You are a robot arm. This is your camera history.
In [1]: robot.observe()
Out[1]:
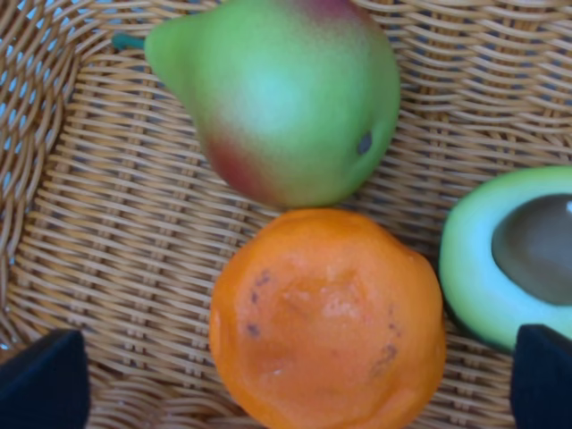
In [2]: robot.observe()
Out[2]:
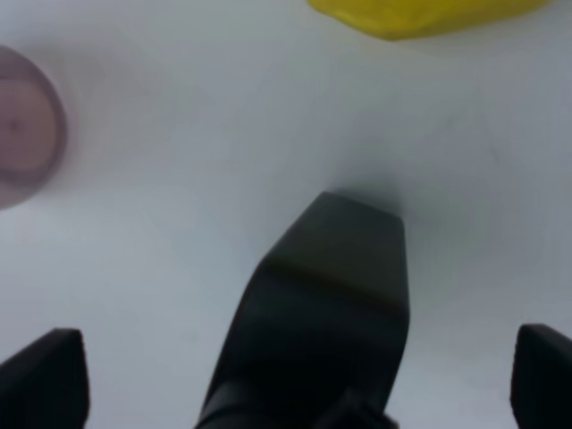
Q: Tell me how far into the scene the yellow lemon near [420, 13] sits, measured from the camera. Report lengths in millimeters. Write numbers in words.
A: one hundred thirty-nine millimetres
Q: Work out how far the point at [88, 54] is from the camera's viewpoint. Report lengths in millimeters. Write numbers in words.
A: two hundred seven millimetres
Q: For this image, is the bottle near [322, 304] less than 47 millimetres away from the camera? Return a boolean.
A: false
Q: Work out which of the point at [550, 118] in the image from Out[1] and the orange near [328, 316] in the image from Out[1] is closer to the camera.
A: the orange near [328, 316] in the image from Out[1]
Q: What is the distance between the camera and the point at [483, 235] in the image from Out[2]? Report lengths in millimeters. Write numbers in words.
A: one hundred ninety-four millimetres
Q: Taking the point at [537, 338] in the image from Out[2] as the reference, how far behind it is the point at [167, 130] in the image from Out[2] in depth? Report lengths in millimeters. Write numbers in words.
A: ninety-eight millimetres
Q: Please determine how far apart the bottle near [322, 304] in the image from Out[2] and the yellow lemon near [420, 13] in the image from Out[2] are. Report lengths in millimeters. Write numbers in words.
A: eighty-one millimetres
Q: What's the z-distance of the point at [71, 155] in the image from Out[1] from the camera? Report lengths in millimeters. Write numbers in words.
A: two hundred twenty-two millimetres
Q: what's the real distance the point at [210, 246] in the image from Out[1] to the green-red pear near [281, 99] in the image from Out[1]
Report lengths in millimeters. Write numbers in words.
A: eighty-three millimetres
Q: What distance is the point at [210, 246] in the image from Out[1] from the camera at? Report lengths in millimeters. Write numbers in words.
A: two hundred eight millimetres
